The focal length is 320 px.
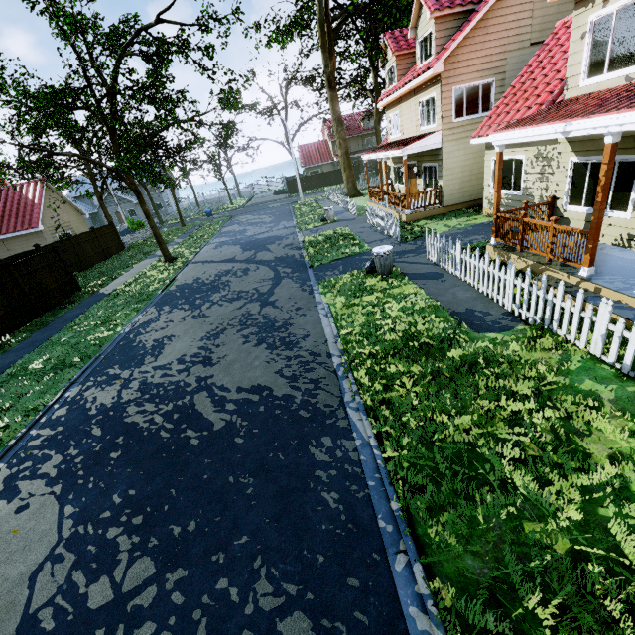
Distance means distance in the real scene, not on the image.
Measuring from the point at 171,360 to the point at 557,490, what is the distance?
8.24 metres

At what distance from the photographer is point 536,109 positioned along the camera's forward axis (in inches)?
414

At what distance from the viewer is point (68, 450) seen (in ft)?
19.7

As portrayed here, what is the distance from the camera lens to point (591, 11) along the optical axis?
7363 millimetres

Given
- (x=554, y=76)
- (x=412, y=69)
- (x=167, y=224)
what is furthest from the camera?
(x=167, y=224)

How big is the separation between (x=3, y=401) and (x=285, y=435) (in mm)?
7875

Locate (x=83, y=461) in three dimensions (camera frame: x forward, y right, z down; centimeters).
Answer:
(567, -417, 258)

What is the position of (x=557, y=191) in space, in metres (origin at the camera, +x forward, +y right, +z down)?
(9.39, 7.09, -3.71)

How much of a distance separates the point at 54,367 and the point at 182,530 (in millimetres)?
8040

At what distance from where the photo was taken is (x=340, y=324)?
8.41 metres

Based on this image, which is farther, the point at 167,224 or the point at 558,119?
the point at 167,224

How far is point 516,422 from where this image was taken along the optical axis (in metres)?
4.70

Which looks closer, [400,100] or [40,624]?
[40,624]

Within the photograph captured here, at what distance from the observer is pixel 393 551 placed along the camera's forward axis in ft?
11.5

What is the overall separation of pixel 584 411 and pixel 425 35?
1750 cm

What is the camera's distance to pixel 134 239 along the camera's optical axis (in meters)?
30.0

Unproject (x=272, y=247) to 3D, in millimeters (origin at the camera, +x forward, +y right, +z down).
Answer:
(18453, -2624, -4065)

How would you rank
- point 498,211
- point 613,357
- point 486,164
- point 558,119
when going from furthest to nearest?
point 486,164, point 498,211, point 558,119, point 613,357

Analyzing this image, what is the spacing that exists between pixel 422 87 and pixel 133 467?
63.6 feet

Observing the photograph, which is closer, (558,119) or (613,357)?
(613,357)

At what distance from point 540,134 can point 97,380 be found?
12.2 meters

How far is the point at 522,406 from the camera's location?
4.68m

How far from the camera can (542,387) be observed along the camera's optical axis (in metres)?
5.01
